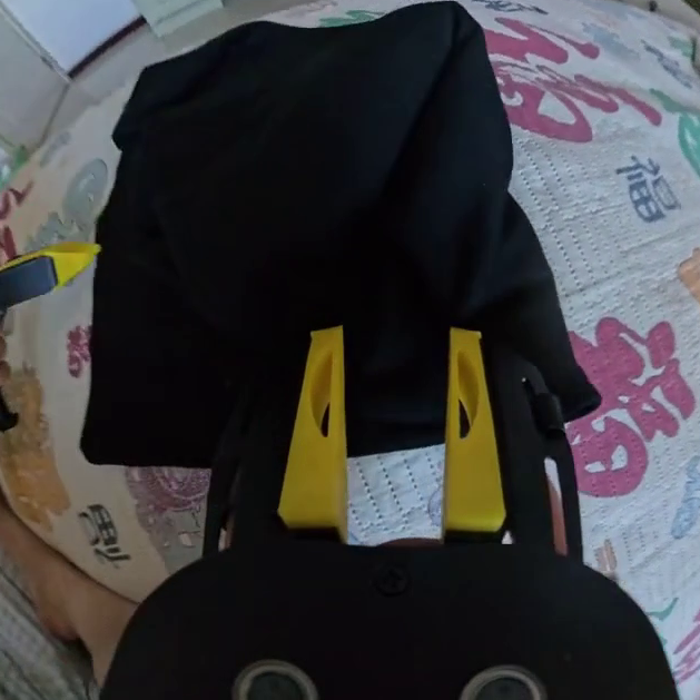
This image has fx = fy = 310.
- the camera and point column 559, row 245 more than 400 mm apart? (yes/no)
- no
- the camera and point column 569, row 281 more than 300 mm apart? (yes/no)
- no
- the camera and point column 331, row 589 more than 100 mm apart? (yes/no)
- no
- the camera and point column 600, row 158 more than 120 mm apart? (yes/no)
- yes
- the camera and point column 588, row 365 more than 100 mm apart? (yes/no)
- yes
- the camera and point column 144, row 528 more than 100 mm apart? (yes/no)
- yes
